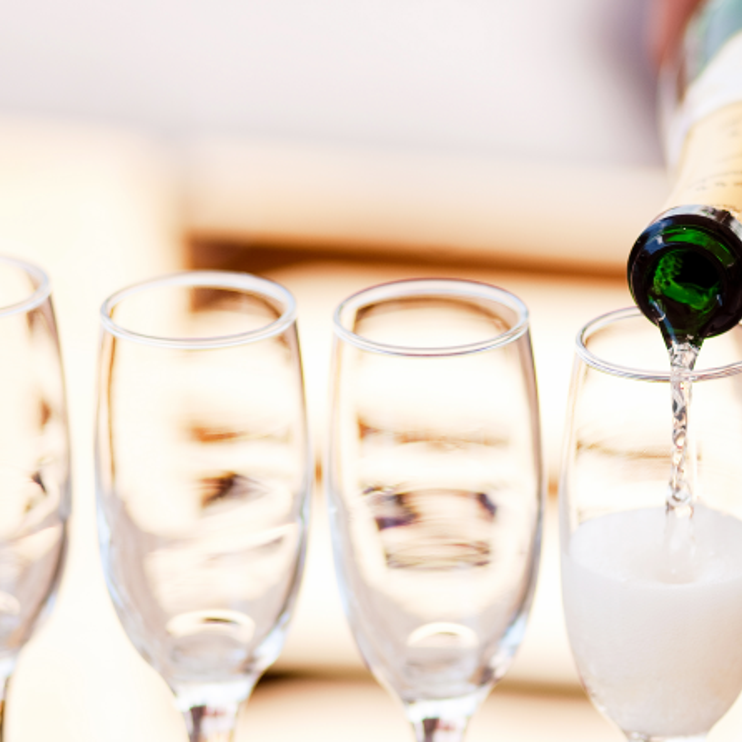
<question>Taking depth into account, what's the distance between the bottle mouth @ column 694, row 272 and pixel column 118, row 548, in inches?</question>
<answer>5.6 inches</answer>
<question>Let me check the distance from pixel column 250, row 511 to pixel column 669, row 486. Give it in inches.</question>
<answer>3.7 inches</answer>
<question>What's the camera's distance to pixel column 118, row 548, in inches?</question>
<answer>18.4 inches</answer>
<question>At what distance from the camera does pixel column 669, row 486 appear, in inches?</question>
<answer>18.8 inches</answer>
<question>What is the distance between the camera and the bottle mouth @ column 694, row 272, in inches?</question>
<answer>18.8 inches</answer>
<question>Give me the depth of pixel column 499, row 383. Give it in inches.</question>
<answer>18.1 inches</answer>
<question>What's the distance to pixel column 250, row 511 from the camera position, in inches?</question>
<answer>18.3 inches</answer>
